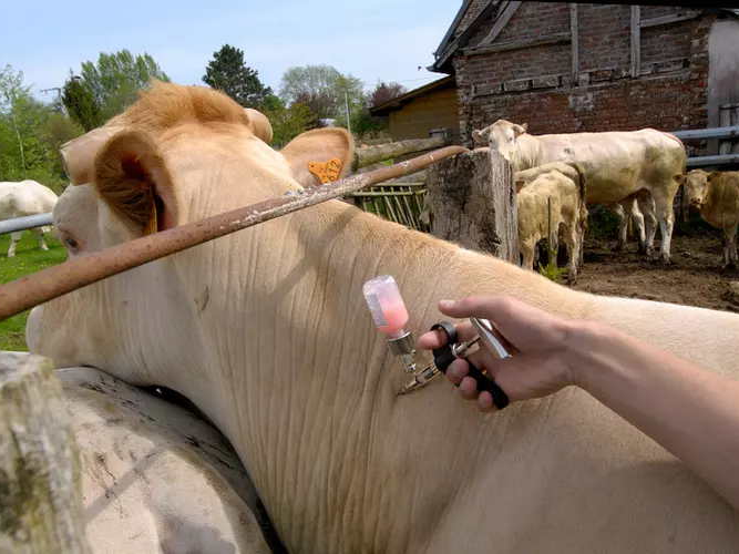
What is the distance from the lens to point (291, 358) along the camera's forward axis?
4.77 ft

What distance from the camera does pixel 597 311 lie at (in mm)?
1273

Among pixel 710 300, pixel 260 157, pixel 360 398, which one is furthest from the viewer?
pixel 710 300

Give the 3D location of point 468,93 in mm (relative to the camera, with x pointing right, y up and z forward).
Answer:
(2485, 4619, 14044)

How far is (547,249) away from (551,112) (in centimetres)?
591

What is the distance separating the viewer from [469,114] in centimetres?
1411

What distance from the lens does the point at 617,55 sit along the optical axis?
490 inches

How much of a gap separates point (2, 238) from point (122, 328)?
21494 mm

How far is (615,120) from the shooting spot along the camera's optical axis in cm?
1279

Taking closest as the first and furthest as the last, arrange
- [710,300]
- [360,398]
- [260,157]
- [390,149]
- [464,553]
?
[464,553] → [360,398] → [260,157] → [710,300] → [390,149]

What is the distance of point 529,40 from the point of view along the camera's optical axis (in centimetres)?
1319

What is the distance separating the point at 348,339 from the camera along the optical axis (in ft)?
4.61

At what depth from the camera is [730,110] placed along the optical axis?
11468 mm

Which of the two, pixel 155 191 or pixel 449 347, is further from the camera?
pixel 155 191

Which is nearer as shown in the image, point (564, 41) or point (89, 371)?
point (89, 371)

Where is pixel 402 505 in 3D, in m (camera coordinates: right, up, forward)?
(0.08, -0.53, 1.30)

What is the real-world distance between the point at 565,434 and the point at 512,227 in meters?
2.39

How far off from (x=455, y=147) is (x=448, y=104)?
1982cm

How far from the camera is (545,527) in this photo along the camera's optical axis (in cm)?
106

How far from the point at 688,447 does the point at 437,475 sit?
0.54 metres

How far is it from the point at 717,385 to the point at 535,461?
1.26 feet

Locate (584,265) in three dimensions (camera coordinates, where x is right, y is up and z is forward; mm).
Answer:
(3884, 210, 10078)

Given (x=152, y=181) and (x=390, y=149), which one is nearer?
(x=152, y=181)
